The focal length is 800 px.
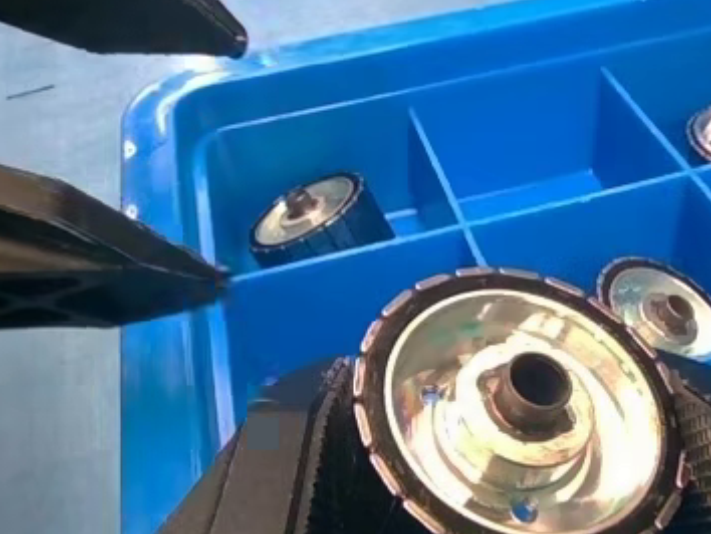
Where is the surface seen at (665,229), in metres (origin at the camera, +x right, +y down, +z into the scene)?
(0.081, -0.010, 0.202)

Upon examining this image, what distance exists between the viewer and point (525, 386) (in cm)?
8.3

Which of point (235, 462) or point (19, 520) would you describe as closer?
point (235, 462)

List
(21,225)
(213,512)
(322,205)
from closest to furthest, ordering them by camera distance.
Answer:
(213,512) < (21,225) < (322,205)

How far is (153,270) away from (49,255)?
15 millimetres

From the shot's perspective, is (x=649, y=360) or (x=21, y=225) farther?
(x=21, y=225)

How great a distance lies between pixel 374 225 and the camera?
8.11 inches

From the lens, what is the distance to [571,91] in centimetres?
23.0

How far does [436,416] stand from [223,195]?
0.14 meters

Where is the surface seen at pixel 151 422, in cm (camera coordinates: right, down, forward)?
(-3.6, 2.7, 14.1)

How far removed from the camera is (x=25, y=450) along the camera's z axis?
206 millimetres

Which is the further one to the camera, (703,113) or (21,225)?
(703,113)

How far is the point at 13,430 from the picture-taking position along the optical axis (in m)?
0.21

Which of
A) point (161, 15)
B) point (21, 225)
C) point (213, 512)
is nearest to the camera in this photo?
point (213, 512)

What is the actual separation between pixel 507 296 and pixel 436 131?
13.9cm

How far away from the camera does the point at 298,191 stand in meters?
0.21

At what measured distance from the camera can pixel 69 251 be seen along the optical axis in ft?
0.38

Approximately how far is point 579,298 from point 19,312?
78 mm

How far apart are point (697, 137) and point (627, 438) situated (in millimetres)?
158

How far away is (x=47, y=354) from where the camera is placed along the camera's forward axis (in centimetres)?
22.7

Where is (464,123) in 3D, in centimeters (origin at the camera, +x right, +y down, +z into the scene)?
(3.2, -4.1, 22.7)

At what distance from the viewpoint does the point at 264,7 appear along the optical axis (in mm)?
368
